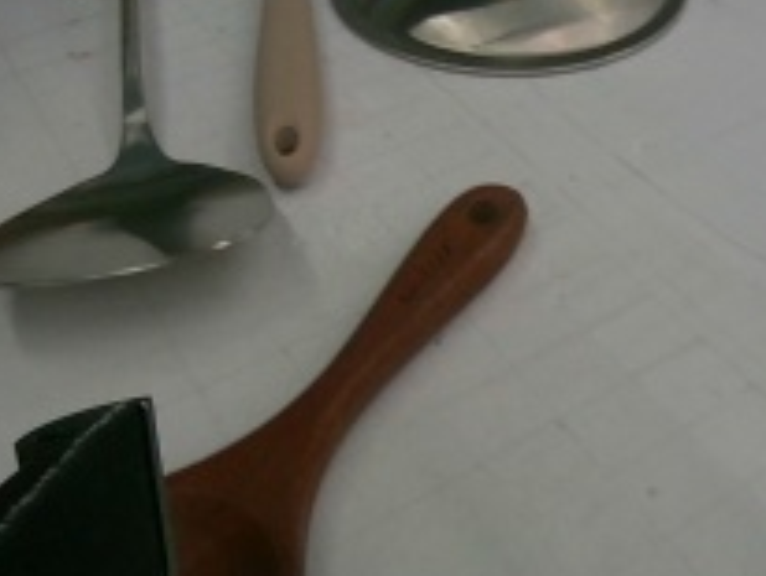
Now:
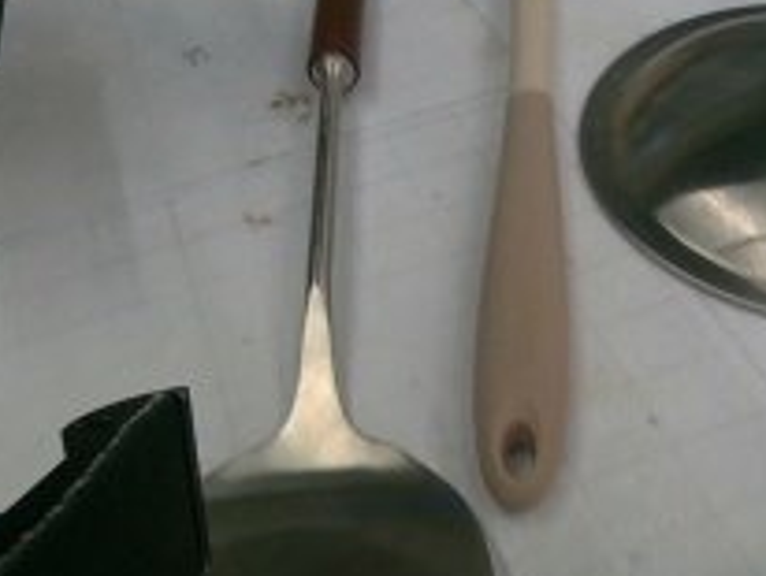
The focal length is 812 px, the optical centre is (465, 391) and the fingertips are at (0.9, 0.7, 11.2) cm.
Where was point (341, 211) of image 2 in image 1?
[146, 39]
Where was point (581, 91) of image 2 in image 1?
out of view
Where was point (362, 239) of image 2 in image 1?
[164, 59]
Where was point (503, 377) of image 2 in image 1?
[273, 104]
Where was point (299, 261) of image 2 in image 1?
[115, 74]
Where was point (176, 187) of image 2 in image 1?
[5, 42]
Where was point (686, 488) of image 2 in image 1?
[410, 166]
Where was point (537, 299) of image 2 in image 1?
[293, 60]
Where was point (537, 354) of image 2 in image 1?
[295, 88]
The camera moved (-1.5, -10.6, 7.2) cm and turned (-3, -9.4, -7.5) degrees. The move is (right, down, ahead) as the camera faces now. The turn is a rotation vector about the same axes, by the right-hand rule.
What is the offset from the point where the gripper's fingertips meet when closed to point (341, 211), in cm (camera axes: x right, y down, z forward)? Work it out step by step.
In image 1: (146, 39)
Lens distortion: small
Corrected for the turn = (146, 39) rotated by (3, 9.4, 7.5) degrees = (335, -25)
Shift in y = -25 - 211 = -236 px
Pixels from centre = -25 - 391 = -416 px
Depth = (focal length · move down - pixels from centre · move ahead) / shift = (812 · (-10.6) - (-416) · 7.2) / (-236) = (-8607.2 - (-2995.2)) / (-236) = -5612 / (-236) = 23.8 cm
Right of the camera = (x - centre x) · depth / focal length = (341 - 465) · 23.8 / 812 = -3.6 cm
Down from the camera = (y - centre y) · depth / focal length = (211 - 391) · 23.8 / 812 = -5.3 cm
Offset = (right, down, depth) - fingertips = (-3.6, -5.3, 23.8) - (0.9, 0.7, 11.2) = (-4.5, -6.0, 12.6) cm
Between the fingers? no
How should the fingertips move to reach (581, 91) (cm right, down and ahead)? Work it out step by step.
In image 1: out of view, so can't triangulate
Depth ≈ 26.9 cm
Right of the camera = (x - centre x) · depth / focal length = (581 - 465) · 26.9 / 812 = 3.8 cm
Down from the camera = (y - centre y) · depth / focal length = (91 - 391) · 26.9 / 812 = -9.9 cm
Offset = (right, down, depth) - fingertips = (3.8, -9.9, 26.9) - (0.9, 0.7, 11.2) = (2.9, -10.6, 15.7) cm
Between the fingers? no
